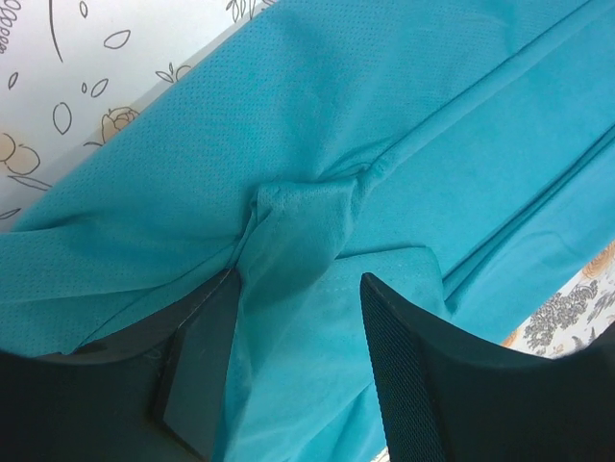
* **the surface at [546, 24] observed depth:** 180 mm
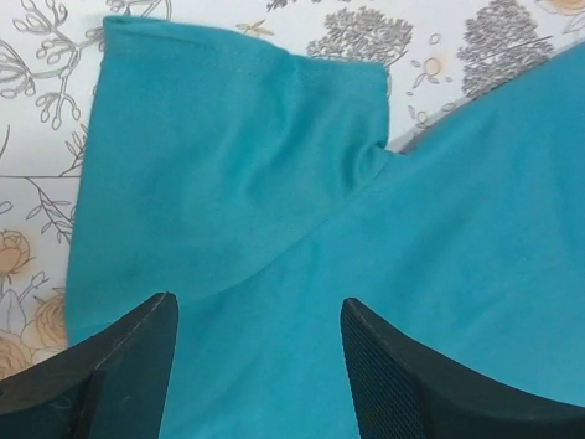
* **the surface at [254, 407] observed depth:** 240 mm
